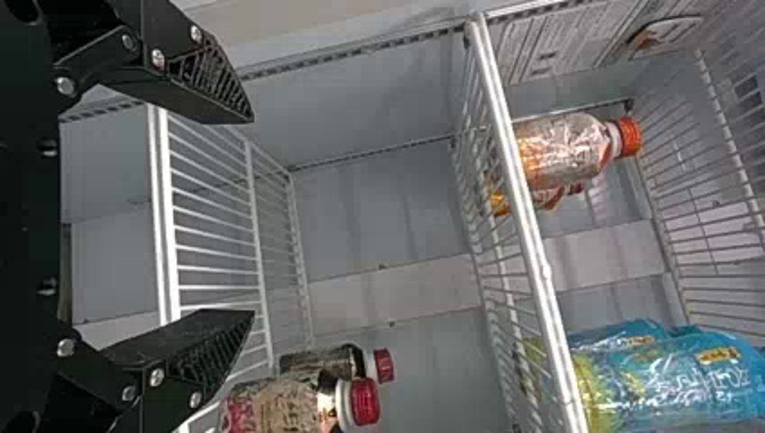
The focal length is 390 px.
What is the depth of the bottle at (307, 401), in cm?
33.6
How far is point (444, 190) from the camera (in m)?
0.658
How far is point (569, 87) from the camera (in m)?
0.539
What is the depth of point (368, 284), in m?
0.631
